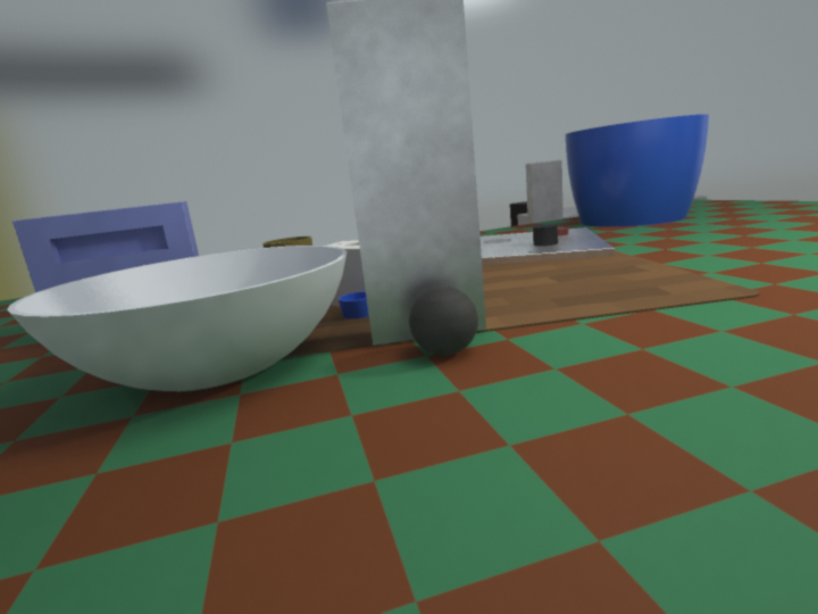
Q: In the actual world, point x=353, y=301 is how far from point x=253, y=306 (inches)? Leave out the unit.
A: 6
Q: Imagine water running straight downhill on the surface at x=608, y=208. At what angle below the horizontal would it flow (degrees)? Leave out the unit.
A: 75
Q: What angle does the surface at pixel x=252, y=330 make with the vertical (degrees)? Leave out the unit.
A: 29
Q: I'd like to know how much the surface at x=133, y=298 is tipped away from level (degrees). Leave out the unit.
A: 62
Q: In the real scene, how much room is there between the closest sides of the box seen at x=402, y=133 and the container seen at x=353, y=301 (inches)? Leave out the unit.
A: 2
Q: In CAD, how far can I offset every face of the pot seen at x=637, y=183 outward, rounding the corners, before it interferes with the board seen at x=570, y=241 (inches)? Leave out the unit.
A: 3
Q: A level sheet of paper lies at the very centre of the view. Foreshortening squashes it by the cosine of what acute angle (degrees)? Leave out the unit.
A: 75
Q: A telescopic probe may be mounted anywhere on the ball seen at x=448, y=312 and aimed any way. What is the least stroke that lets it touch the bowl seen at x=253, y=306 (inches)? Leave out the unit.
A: 2
